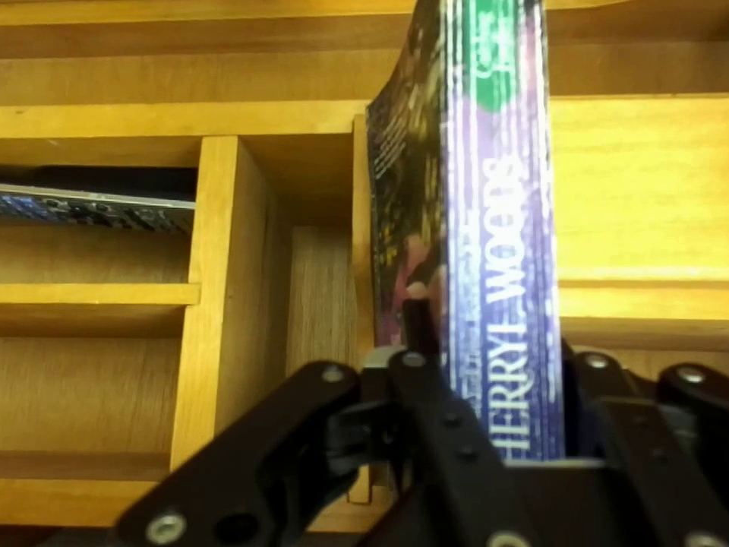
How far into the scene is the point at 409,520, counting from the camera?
Approximately 8.3 centimeters.
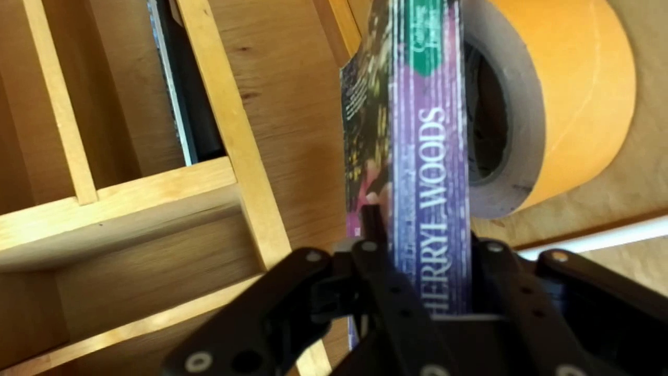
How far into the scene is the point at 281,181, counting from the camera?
Approximately 37.5 centimeters.
